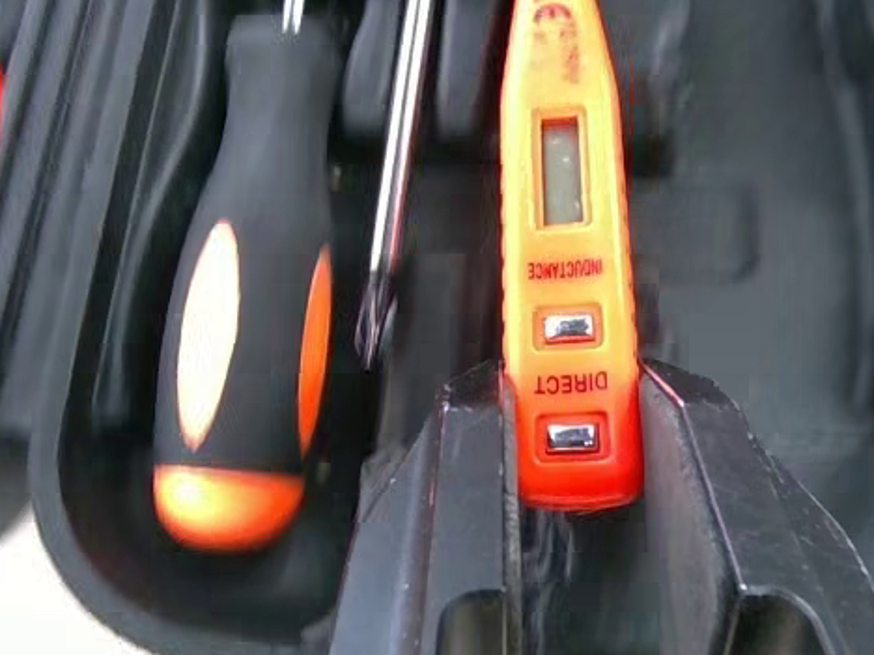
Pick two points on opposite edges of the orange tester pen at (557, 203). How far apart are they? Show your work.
Real size ≈ 1.7 cm
Edges: (504, 205), (625, 201)
Apparent size = √((625 − 504)² + (205 − 201)²) = 121 px
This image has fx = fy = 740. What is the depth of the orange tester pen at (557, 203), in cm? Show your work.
Depth = focal length × real size / apparent size = 740 × 1.7 / 121 = 10.4 cm
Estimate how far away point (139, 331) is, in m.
0.110
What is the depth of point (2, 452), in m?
0.105
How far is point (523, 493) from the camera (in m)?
0.091
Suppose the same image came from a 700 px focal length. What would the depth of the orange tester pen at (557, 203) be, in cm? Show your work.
Depth = focal length × real size / apparent size = 700 × 1.7 / 121 = 9.8 cm
